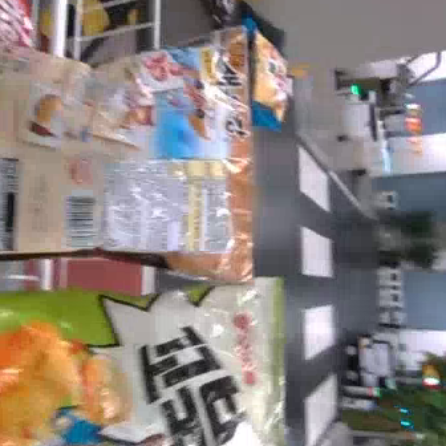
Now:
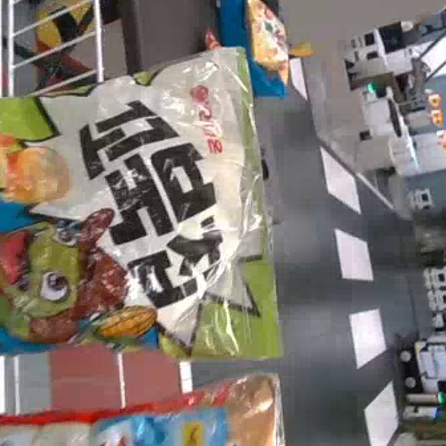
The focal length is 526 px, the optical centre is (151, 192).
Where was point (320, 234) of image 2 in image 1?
[289, 231]
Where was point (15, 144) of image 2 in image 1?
[83, 350]
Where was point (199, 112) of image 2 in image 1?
[239, 341]
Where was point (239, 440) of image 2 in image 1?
out of view
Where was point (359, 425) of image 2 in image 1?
[298, 415]
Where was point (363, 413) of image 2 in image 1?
[303, 403]
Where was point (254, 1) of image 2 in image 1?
[261, 42]
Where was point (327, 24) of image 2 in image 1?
[325, 55]
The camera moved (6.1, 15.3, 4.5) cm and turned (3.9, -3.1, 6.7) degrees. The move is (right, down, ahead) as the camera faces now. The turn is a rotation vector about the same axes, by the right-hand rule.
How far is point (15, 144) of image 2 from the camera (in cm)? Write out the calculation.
In image 1: (83, 350)
Lens distortion: small
Without the rotation = (83, 350) rotated by (-3.9, 3.1, -6.7) degrees = (132, 394)
Disparity in y = 394 − 144 = 250 px
Pixels from centre = 394 − 192 = 202 px
Depth = (focal length × move down − pixels from centre × move ahead) ÷ disparity = (526 × 15.3 − 202 × 4.5) ÷ 250 = (8047.8 − 909) ÷ 250 = 7138.8 ÷ 250 = 28.6 cm
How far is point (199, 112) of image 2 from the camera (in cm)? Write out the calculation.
In image 1: (239, 341)
Lens distortion: small
Without the rotation = (239, 341) rotated by (-3.9, 3.1, -6.7) degrees = (290, 369)
Disparity in y = 369 − 112 = 257 px
Pixels from centre = 369 − 192 = 177 px
Depth = (focal length × move down − pixels from centre × move ahead) ÷ disparity = (526 × 15.3 − 177 × 4.5) ÷ 257 = (8047.8 − 796.5) ÷ 257 = 7251.3 ÷ 257 = 28.2 cm
